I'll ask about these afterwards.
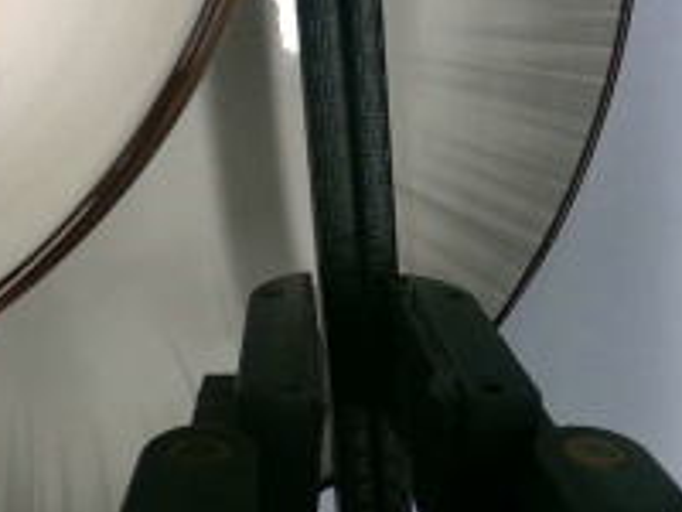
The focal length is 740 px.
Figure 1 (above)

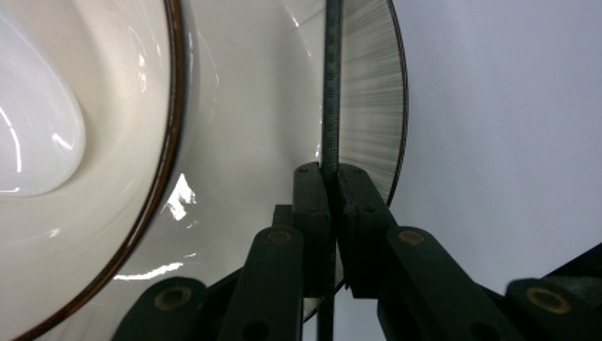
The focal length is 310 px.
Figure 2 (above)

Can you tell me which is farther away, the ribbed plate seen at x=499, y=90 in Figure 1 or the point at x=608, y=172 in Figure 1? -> the point at x=608, y=172 in Figure 1
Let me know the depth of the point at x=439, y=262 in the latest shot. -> 62 millimetres
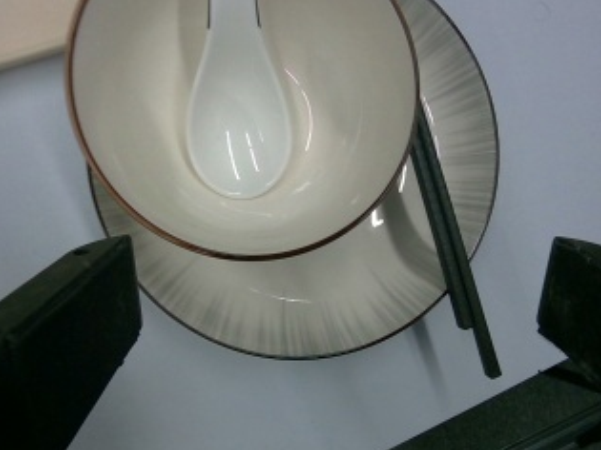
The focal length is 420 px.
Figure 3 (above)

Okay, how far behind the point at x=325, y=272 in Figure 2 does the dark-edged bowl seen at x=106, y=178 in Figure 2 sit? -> 20 millimetres
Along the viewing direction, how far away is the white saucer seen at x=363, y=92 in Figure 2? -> 111 millimetres
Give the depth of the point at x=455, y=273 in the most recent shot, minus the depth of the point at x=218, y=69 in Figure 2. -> 75 millimetres
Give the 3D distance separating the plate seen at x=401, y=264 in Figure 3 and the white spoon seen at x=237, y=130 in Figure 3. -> 103 millimetres
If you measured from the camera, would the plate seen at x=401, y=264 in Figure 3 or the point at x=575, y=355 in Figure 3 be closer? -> the point at x=575, y=355 in Figure 3
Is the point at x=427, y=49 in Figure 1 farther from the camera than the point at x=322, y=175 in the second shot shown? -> yep
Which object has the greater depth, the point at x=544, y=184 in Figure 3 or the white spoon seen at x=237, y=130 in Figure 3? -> the point at x=544, y=184 in Figure 3
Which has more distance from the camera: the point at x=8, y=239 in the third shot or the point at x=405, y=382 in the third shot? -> the point at x=405, y=382 in the third shot
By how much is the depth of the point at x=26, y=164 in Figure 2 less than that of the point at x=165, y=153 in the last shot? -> 81 millimetres
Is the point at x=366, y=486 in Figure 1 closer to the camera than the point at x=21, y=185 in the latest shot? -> yep
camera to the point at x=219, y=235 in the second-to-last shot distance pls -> 127 millimetres
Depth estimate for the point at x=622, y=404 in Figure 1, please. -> 173 millimetres
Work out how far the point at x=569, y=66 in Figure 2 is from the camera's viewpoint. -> 144 millimetres
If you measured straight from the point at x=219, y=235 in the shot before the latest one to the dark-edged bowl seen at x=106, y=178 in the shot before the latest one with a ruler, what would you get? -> 47 millimetres
